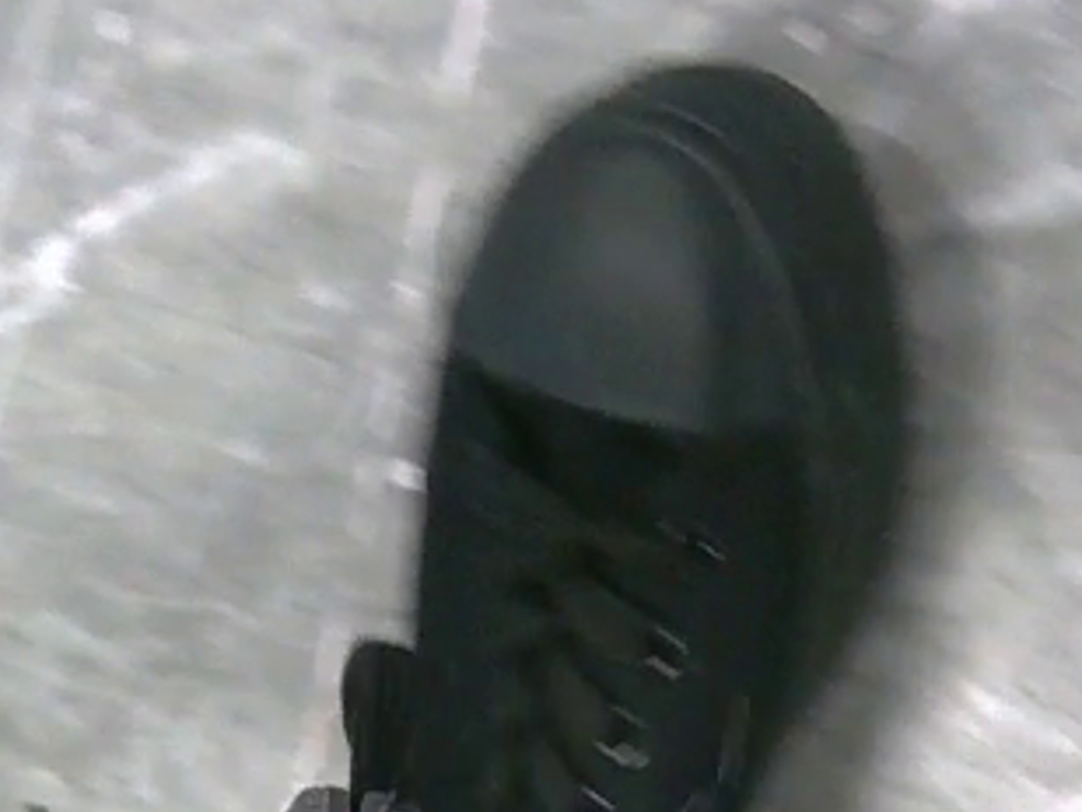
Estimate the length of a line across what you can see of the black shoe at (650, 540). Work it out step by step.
Actual size ~ 7.9 cm
Endpoints: (429, 477), (860, 601)
Size in the image = sqrt((860 - 429)**2 + (601 - 477)**2) = 448 px
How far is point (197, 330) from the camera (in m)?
0.359
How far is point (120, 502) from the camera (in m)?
0.392
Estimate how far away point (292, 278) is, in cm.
33.6
